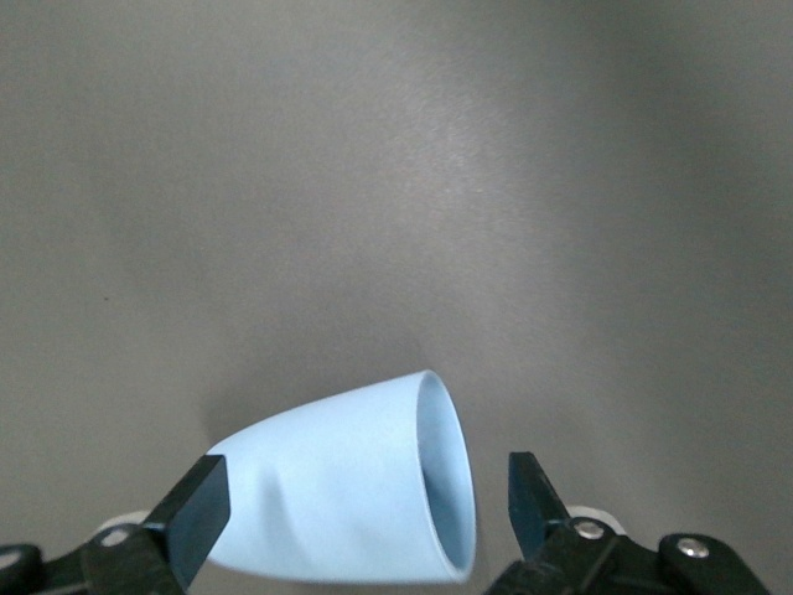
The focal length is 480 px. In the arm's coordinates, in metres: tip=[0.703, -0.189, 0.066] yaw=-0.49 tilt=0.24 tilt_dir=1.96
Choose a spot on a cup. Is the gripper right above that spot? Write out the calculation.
Cup: at (361, 490)
Going straight down, the gripper lands at: (370, 484)
Gap right in the image ≈ -0.002 m
Gap up in the image ≈ -0.001 m
Image right, in the arm's axes = (cos(yaw), sin(yaw)) = (cos(-0.49), sin(-0.49)) = (0.882, -0.471)
Image up, in the arm's axes = (-sin(yaw), cos(yaw)) = (0.471, 0.882)
Move = gap right × image right + gap up × image up = -0.002 × (0.882, -0.471) + (-0.001) × (0.471, 0.882) = (-0.002, 0.000) m
Goal = tip + move = (0.703, -0.189) + (-0.002, 0.000) = (0.701, -0.189) m
Length of the move = √((-0.002)² + 0.000²) = 0.002 m
Lined up (within 0.02 m)? 0.002 < 0.02, so yes
